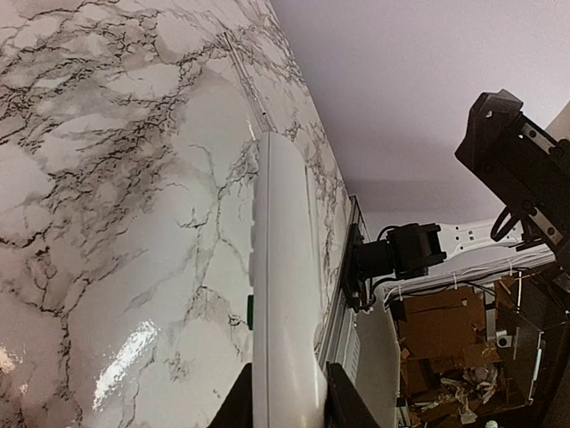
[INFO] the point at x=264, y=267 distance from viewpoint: 0.082 metres
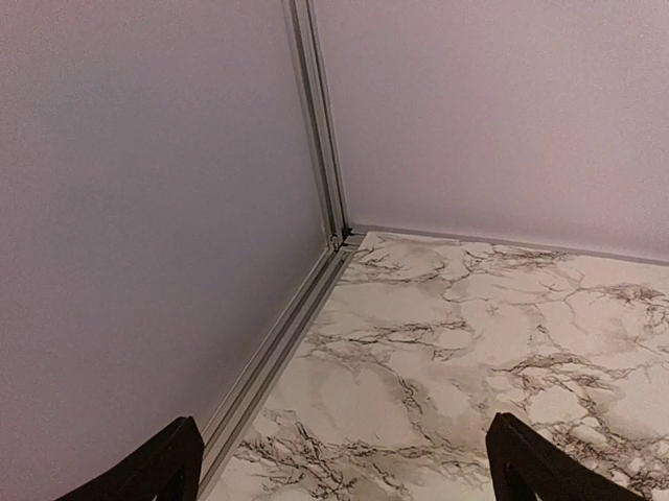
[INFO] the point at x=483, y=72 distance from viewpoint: 0.370 metres
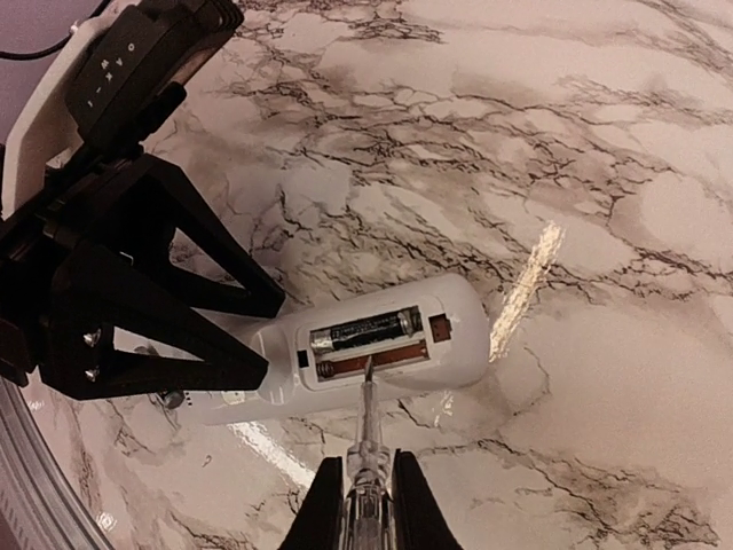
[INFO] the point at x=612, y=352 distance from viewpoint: 0.140 metres
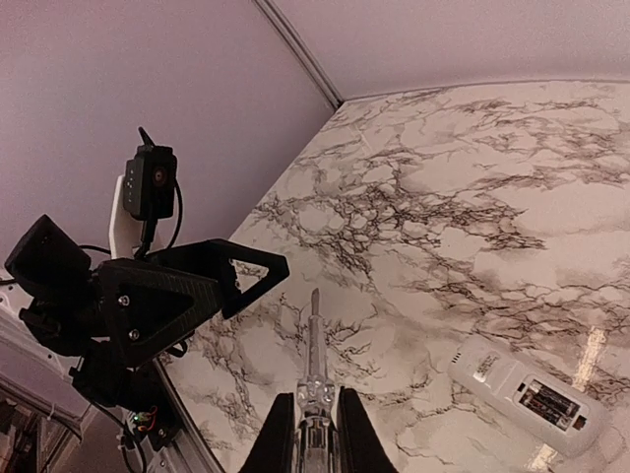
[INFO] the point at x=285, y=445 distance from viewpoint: 0.065 metres
